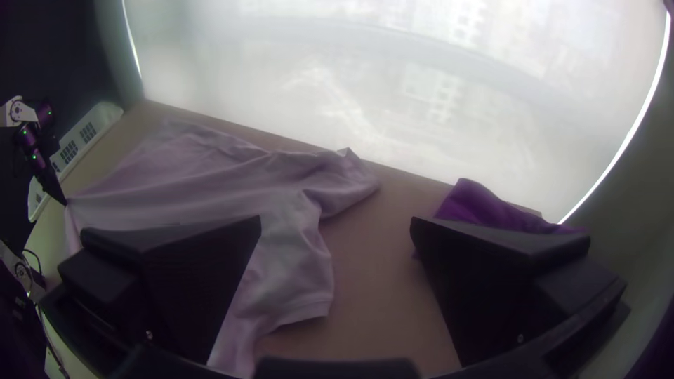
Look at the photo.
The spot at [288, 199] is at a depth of 39.3 cm.
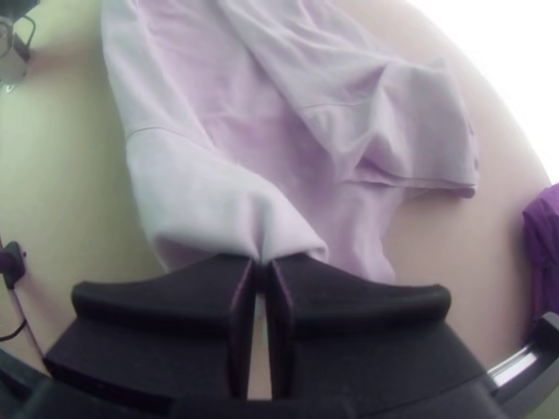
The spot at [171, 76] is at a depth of 23.2 cm.
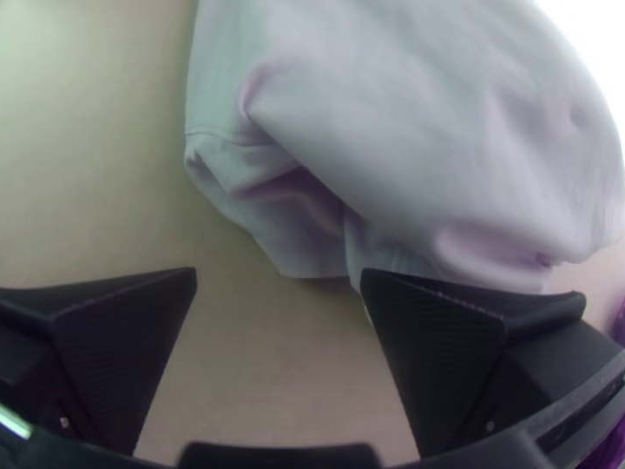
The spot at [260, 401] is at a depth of 14.1 cm.
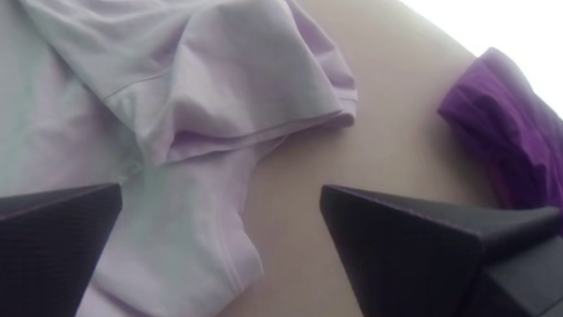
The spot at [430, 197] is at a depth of 30.0 cm.
